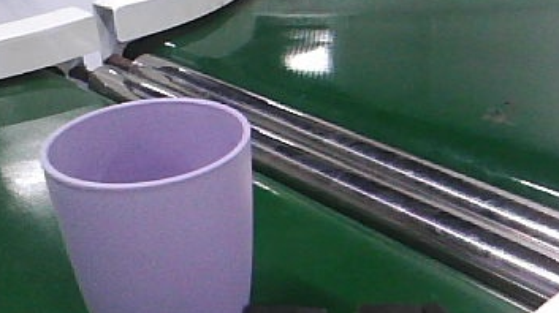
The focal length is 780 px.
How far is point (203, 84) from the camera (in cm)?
61.8
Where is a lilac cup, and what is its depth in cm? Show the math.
Position in the image: (152, 237)
Endpoints: (66, 248), (252, 242)
Apparent size = sqrt((252 - 66)**2 + (248 - 242)**2) = 186 px
True size ~ 6.8 cm
Depth = focal length * true size / apparent size = 780 * 6.8 / 186 = 28.5 cm
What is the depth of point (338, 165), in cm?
49.1
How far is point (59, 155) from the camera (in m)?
0.296
